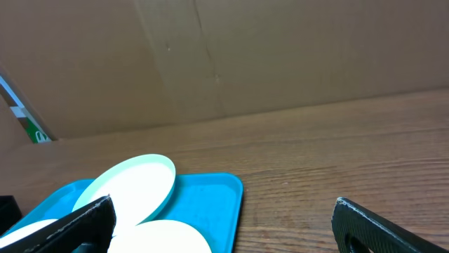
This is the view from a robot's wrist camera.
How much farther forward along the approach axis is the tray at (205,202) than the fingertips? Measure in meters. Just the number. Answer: 0.209
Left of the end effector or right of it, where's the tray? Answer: left
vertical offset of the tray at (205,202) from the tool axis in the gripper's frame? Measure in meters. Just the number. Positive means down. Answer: 0.193
